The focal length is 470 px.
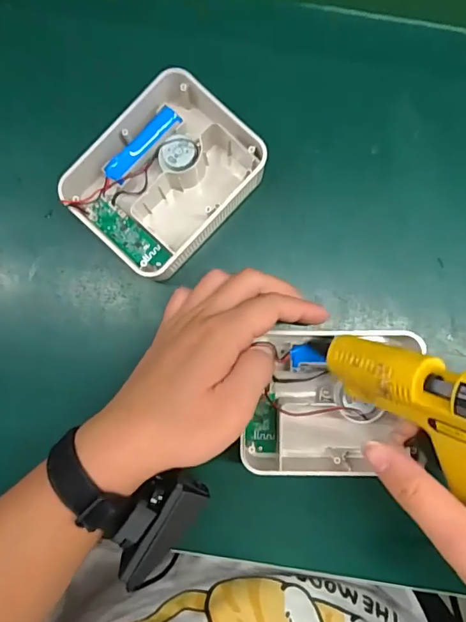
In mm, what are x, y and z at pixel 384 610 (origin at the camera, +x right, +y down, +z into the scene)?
(115, 228, 358)

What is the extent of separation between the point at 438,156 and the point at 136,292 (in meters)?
0.26

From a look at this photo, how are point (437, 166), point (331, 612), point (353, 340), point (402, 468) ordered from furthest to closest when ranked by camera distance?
1. point (437, 166)
2. point (331, 612)
3. point (353, 340)
4. point (402, 468)

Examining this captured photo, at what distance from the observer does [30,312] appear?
373mm

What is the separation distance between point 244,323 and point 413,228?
0.561ft

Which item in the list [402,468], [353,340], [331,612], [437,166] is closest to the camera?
[402,468]

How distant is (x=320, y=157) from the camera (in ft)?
1.23

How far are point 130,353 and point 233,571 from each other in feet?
0.61

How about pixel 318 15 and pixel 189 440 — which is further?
pixel 318 15

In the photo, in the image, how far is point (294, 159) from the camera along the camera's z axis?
37.2cm

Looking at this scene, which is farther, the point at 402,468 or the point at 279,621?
the point at 279,621

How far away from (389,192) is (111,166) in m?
0.21

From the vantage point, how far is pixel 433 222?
1.216 ft

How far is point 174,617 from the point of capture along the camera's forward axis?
0.30 m

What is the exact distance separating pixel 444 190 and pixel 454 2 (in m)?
0.33

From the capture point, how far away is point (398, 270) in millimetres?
371

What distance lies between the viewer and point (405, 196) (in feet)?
1.22

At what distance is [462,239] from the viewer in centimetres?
37.1

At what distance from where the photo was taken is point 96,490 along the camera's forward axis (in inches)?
10.60

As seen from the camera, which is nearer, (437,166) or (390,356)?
(390,356)

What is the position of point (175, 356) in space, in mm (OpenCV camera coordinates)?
(-36, 29, 295)

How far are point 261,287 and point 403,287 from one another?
12.0 cm

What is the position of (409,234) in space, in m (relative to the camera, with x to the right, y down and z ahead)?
(0.139, -0.060, 0.371)
